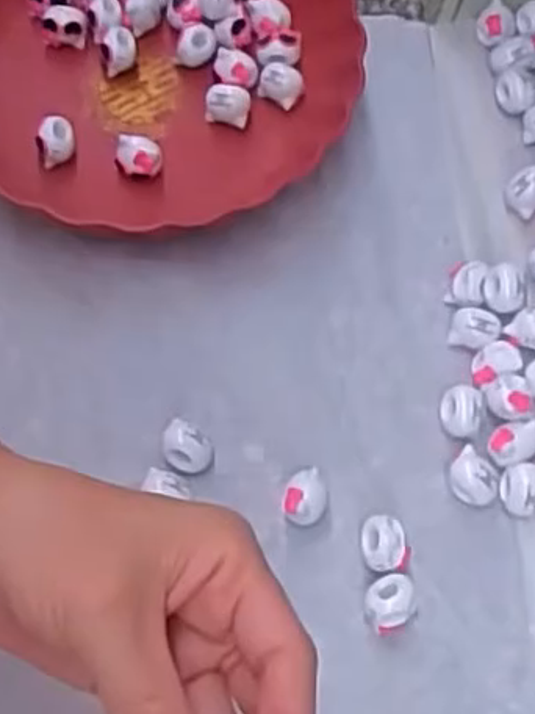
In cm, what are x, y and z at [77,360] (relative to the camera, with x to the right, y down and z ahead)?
(-9.9, 0.2, 48.6)

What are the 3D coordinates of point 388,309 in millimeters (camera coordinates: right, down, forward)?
(65, -26, 518)

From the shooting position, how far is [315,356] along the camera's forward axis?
1.630ft

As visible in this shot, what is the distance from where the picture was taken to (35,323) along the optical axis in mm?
490

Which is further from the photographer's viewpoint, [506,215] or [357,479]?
[506,215]

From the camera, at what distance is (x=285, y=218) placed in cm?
52.2

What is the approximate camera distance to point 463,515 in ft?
1.543

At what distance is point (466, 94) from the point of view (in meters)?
0.564

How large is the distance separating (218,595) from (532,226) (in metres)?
0.334

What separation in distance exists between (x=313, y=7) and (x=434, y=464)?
0.274m

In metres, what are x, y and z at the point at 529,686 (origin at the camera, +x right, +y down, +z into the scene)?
(0.119, 0.150, 0.445)

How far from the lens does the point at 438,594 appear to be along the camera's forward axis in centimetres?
45.6

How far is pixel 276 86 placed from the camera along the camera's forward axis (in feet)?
1.797

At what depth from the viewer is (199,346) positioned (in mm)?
491

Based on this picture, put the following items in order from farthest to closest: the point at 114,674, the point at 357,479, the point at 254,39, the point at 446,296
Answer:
the point at 254,39 > the point at 446,296 > the point at 357,479 > the point at 114,674

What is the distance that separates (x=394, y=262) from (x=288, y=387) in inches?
3.98

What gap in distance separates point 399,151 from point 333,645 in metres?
0.288

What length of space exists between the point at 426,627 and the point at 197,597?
21.3 cm

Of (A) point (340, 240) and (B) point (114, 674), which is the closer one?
(B) point (114, 674)

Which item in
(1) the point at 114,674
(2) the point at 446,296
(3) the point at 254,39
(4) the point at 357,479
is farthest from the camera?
(3) the point at 254,39

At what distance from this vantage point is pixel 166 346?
490 mm

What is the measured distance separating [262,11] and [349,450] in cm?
27.3

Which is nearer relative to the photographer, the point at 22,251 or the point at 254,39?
the point at 22,251
